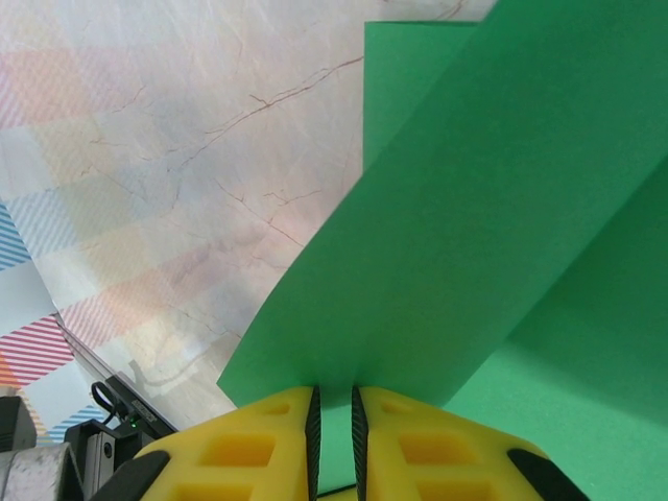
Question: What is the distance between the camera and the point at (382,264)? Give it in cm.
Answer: About 8.1 cm.

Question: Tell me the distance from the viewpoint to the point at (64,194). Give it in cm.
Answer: About 30.0 cm.

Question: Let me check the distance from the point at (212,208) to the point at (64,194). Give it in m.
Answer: About 0.204 m.

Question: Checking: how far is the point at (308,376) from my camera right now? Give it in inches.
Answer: About 3.9 in.

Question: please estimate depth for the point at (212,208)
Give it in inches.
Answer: About 6.4 in.

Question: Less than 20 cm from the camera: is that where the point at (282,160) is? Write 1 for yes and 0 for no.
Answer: 1

